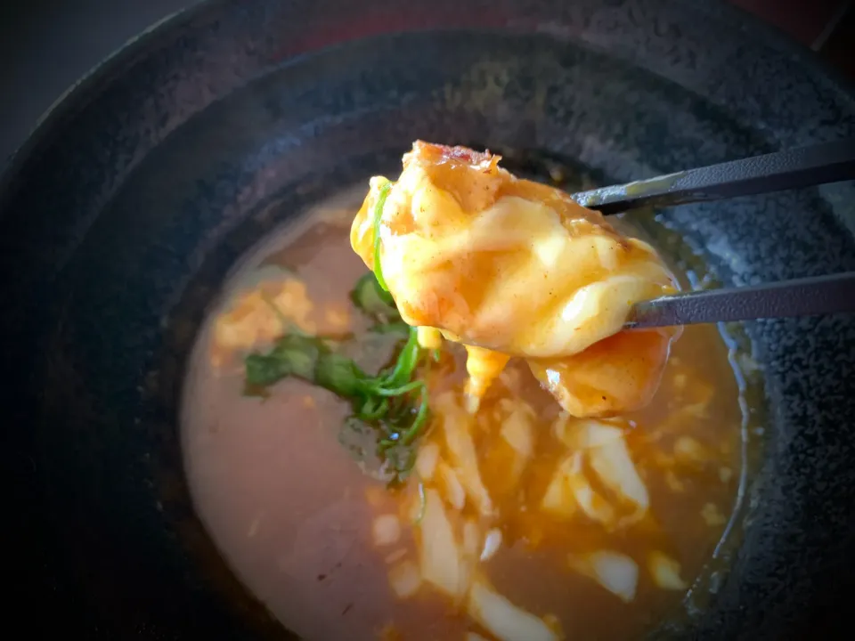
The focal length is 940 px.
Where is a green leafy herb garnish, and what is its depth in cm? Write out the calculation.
Location: (355, 386)
Edge pixels: (250, 354), (427, 418)
Size in the image = sqrt((427 - 250)^2 + (418 - 354)^2) = 188 px
Actual size ≈ 3.8 cm
Distance = focal length * actual size / size in the image = 940 * 3.8 / 188 = 19.0 cm
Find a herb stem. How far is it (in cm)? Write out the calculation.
Location: (378, 233)
Edge pixels: (383, 289), (384, 184)
Size in the image = sqrt((384 - 383)^2 + (289 - 184)^2) = 105 px
Actual size ≈ 1.8 cm
Distance = focal length * actual size / size in the image = 940 * 1.8 / 105 = 16.1 cm
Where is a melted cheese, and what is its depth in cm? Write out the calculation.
Location: (517, 278)
Edge pixels: (372, 182), (661, 371)
Size in the image = sqrt((661 - 372)^2 + (371 - 182)^2) = 345 px
Actual size ≈ 5.3 cm
Distance = focal length * actual size / size in the image = 940 * 5.3 / 345 = 14.4 cm
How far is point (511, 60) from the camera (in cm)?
20.4
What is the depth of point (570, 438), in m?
0.186
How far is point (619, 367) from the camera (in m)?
0.151
